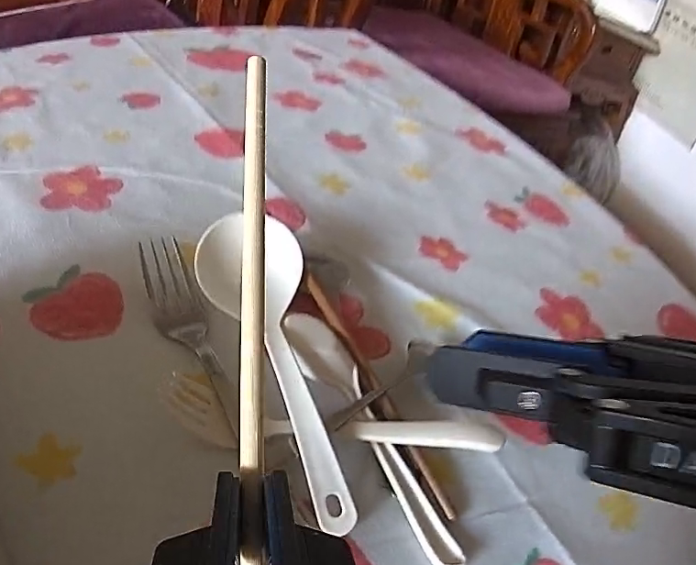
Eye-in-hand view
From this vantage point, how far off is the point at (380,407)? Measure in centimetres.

25.7

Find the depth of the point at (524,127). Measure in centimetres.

115.0

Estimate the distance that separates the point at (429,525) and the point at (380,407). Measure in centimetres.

6.0

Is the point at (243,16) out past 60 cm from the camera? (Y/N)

Y

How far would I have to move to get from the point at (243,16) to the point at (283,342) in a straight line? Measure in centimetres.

77.1

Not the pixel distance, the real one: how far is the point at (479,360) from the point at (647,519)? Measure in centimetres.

17.8

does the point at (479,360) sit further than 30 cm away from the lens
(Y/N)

N

